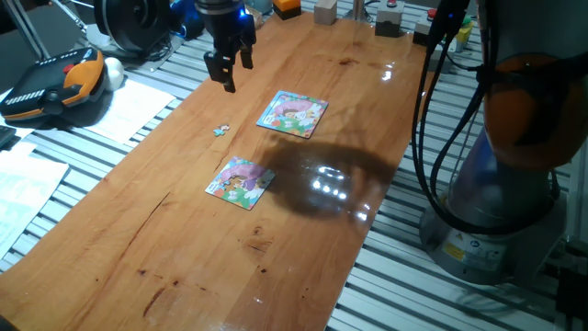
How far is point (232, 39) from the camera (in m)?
0.754
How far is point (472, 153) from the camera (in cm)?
69.0
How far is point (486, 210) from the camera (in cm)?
66.1
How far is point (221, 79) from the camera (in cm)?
75.8
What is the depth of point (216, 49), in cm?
73.5
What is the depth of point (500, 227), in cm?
66.6
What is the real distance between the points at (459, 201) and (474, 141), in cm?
10.2
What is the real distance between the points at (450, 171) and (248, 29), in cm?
45.4
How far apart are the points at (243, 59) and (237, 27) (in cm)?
13.2
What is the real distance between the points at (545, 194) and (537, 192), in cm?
1.5
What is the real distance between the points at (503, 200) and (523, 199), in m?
0.029
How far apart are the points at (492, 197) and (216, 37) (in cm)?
52.1
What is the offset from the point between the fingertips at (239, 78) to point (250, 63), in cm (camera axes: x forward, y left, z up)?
0.7, -2.1, 3.1
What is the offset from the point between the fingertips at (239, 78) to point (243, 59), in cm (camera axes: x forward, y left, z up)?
0.5, -0.9, 4.0
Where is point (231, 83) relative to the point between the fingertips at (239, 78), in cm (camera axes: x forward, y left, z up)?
-4.4, 1.0, -1.8
